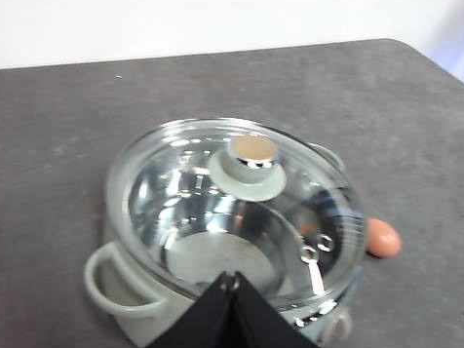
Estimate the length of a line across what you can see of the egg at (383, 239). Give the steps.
Physical span ≈ 4.6 cm
Edge pixels: (383, 257), (385, 221)
Apparent span = √((385 − 383)² + (257 − 221)²) = 36 px
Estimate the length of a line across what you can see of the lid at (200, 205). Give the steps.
Physical span ≈ 23.7 cm
Edge pixels: (106, 194), (364, 226)
Apparent span = √((364 − 106)² + (226 − 194)²) = 260 px
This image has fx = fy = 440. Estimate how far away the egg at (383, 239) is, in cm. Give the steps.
Distance = focal length × physical span / apparent span = 440 × 4.6 / 36 = 56.2 cm
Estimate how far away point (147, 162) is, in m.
0.427
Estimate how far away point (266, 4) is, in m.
0.878
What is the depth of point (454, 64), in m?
1.388
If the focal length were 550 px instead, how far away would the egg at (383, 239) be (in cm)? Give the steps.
Distance = focal length × physical span / apparent span = 550 × 4.6 / 36 = 70.3 cm
